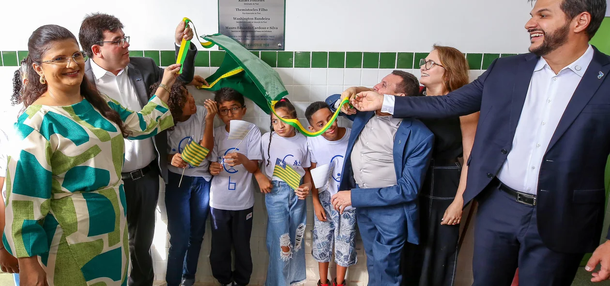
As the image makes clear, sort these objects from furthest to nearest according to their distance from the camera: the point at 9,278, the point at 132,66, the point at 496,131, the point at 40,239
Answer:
the point at 9,278, the point at 132,66, the point at 496,131, the point at 40,239

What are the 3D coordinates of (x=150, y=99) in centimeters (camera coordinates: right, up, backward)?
(-84, 24, -197)

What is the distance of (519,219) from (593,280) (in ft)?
1.19

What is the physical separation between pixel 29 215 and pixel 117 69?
107cm

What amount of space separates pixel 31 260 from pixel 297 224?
156 centimetres

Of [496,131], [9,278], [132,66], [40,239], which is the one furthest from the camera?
[9,278]

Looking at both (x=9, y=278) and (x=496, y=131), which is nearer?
(x=496, y=131)

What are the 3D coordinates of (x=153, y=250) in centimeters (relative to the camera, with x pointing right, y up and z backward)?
(-120, -85, -287)

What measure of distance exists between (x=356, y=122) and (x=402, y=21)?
824 mm

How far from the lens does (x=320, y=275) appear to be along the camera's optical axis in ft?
8.92

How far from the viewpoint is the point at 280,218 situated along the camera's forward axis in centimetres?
254

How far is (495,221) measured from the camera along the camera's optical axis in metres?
1.79

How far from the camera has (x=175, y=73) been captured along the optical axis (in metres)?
2.02

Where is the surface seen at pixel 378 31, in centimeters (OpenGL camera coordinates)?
(51, 78, -253)

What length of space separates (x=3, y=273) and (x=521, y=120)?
12.3 ft

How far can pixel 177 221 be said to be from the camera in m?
2.51

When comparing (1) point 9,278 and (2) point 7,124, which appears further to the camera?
(1) point 9,278

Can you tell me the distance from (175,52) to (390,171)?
169 cm

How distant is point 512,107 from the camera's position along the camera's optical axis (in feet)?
5.58

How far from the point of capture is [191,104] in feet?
7.91

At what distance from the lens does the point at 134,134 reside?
181 centimetres

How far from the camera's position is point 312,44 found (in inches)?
101
